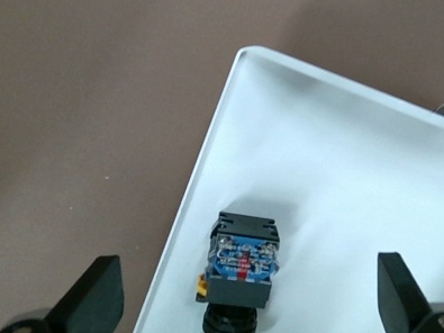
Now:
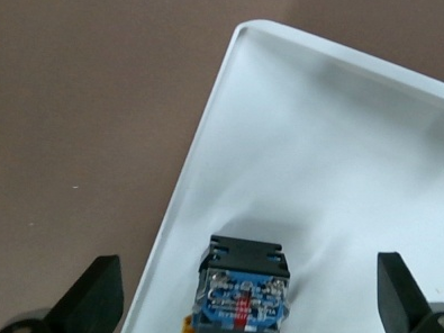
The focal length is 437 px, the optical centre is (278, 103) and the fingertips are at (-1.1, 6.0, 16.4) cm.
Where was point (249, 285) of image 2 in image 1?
[248, 247]
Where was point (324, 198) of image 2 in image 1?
[310, 183]
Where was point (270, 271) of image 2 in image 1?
[264, 237]
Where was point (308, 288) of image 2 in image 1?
[295, 250]
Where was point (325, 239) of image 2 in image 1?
[310, 214]
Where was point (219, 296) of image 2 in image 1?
[226, 255]
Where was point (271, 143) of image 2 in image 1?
[269, 141]
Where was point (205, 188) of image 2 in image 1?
[215, 175]
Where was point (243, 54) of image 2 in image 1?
[244, 72]
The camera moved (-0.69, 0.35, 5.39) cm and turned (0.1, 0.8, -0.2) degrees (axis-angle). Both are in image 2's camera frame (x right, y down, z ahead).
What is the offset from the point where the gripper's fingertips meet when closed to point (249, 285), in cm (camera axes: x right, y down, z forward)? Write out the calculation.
Match in image 1: (248, 247)
Lens distortion: small
With the camera's turn undone = (248, 247) rotated by (-0.1, -0.8, 0.2) degrees = (241, 248)
Parallax in y = 248 - 285 = -37 px
Pixels from centre = 248 - 103 = 145 px
Depth = (focal length × move down - pixels from centre × move ahead) / parallax = (437 × 0.35 - 145 × 5.39) / (-37) = (152.95 - 781.55) / (-37) = -628.6 / (-37) = 17.0 cm
Right of the camera = (x - centre x) × depth / focal length = (249 - 278) × 17.0 / 437 = -1.1 cm
Down from the camera = (y - centre y) × depth / focal length = (285 - 103) × 17.0 / 437 = 7.1 cm
From the fingertips = (right, down, depth) - fingertips = (-1.1, 7.1, 17.0) - (-1.1, 6.0, 16.4) = (0.0, 1.1, 0.6) cm
Between the fingers? maybe
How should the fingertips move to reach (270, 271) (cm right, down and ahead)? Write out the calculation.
Match in image 1: (264, 237)
Lens distortion: small
With the camera's turn undone = (264, 237) rotated by (-0.1, -0.8, 0.2) degrees = (257, 238)
Parallax in y = 238 - 271 = -33 px
Pixels from centre = 238 - 103 = 135 px
Depth = (focal length × move down - pixels from centre × move ahead) / parallax = (437 × 0.35 - 135 × 5.39) / (-33) = (152.95 - 727.65) / (-33) = -574.7 / (-33) = 17.4 cm
Right of the camera = (x - centre x) × depth / focal length = (270 - 278) × 17.4 / 437 = -0.3 cm
Down from the camera = (y - centre y) × depth / focal length = (271 - 103) × 17.4 / 437 = 6.7 cm
From the fingertips = (right, down, depth) - fingertips = (-0.3, 6.7, 17.4) - (-1.1, 6.0, 16.4) = (0.8, 0.7, 1.0) cm
Between the fingers? maybe
